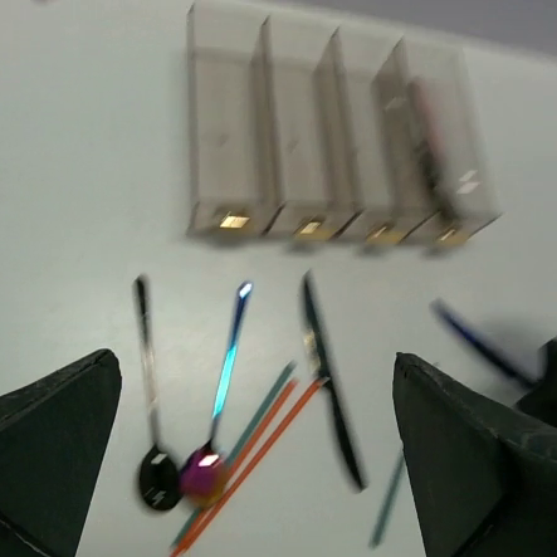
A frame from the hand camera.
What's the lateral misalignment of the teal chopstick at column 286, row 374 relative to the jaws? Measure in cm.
Should be 1.7 centimetres to the right.
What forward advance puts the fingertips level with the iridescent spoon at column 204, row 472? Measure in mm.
73 millimetres in the pointing direction.
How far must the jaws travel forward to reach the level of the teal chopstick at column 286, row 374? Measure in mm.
I'd say 171 millimetres.
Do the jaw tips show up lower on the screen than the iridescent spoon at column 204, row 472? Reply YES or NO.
NO.
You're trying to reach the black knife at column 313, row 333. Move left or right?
Right, no doubt.
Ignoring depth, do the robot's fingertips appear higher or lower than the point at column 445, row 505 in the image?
In the image, the robot's fingertips appear higher than the point at column 445, row 505.
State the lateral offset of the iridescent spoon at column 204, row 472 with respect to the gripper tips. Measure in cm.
Best guess: 5.2 centimetres to the left.
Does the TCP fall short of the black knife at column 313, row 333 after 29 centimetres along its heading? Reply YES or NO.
NO.
